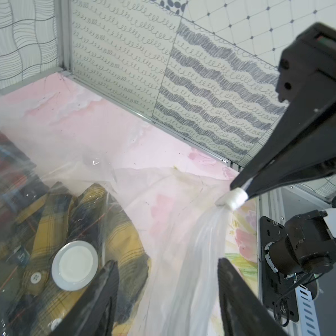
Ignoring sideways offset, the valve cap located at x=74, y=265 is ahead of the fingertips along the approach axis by 8.7 cm.
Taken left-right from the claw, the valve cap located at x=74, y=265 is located 11.1 cm to the left.
